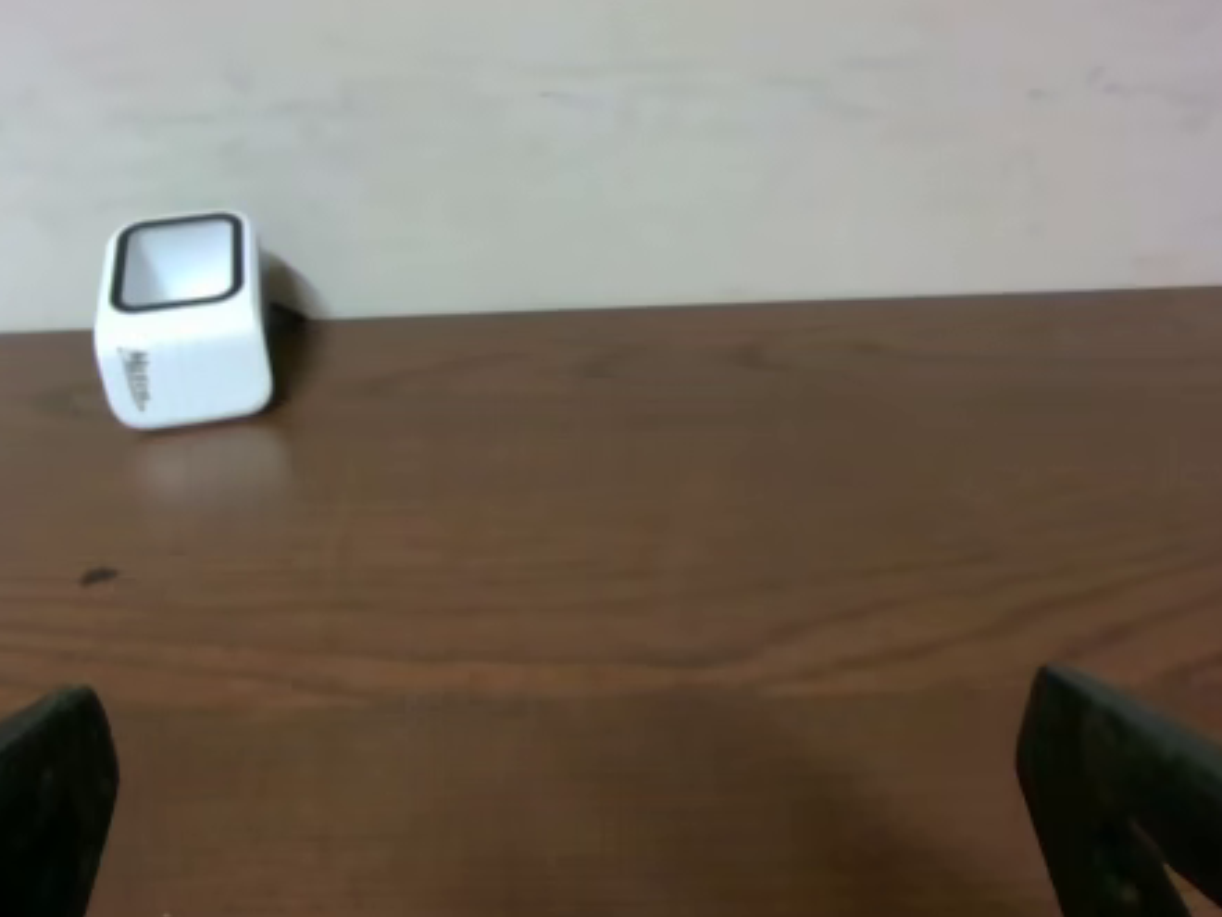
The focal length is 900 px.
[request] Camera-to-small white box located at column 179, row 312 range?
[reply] 471 mm
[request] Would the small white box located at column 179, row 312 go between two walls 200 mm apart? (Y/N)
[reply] Y
